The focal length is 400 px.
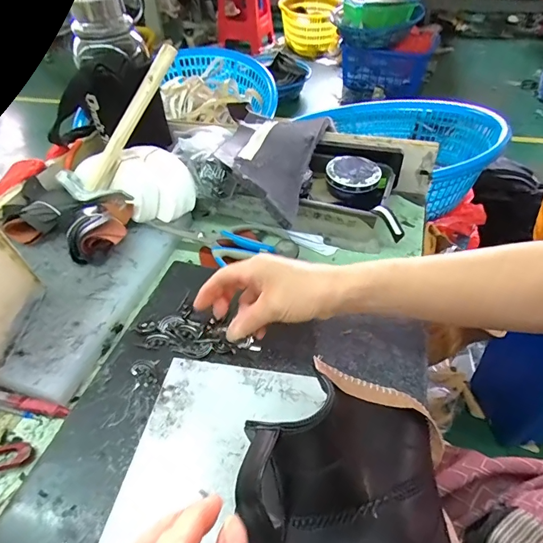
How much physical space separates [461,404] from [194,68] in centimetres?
128.5

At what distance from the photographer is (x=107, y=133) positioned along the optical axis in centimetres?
60.8

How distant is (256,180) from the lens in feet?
1.63

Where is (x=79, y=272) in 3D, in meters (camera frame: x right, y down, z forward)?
(-0.233, 0.002, 0.490)

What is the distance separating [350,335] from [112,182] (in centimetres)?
37.8

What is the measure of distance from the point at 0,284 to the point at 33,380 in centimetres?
10.5

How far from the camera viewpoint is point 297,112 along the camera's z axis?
8.707 ft

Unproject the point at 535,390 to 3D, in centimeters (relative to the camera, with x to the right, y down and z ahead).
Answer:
(70.9, 31.9, 108.5)

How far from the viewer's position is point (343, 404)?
12.35 inches

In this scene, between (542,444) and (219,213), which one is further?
(542,444)

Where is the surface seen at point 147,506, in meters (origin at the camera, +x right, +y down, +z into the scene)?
(-0.088, 0.167, 0.287)

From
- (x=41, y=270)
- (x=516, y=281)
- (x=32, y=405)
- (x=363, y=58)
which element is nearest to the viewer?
(x=516, y=281)

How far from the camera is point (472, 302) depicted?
332 mm

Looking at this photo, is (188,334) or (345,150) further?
(345,150)

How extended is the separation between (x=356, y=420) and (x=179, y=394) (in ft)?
0.49

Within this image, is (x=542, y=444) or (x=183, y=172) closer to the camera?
(x=183, y=172)

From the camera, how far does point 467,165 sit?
0.70 metres

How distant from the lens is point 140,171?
0.56 m

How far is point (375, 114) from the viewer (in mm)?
1101

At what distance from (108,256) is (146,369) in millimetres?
179

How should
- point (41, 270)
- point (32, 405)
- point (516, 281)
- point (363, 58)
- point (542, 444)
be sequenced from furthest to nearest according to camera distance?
point (363, 58) → point (542, 444) → point (41, 270) → point (32, 405) → point (516, 281)

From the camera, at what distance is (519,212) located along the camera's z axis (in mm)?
1142

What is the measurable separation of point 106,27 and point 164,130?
15.5 cm
